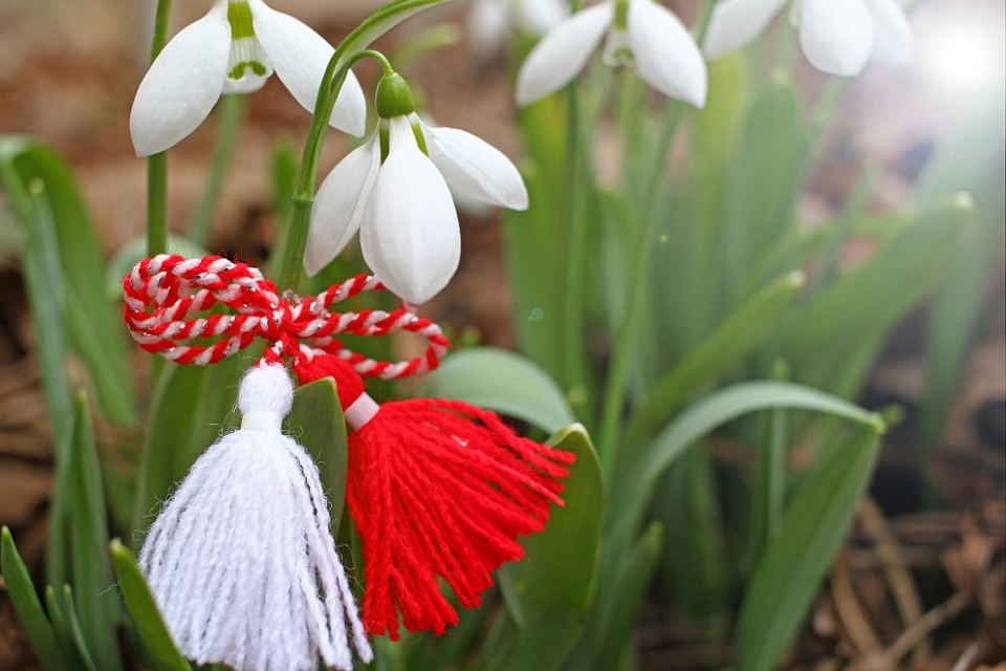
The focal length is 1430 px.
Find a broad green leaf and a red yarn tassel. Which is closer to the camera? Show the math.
Broad green leaf: pixel (47, 348), depth ≈ 23.8 cm
Red yarn tassel: pixel (435, 499), depth ≈ 17.5 cm
Comparison: 17.5 < 23.8
Closer to the camera: red yarn tassel
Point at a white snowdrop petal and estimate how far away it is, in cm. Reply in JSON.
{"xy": [410, 222], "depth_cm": 16.6}
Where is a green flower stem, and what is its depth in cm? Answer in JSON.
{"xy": [638, 279], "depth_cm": 23.8}
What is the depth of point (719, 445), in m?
0.309
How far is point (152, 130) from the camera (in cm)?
17.3
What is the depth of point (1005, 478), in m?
0.304
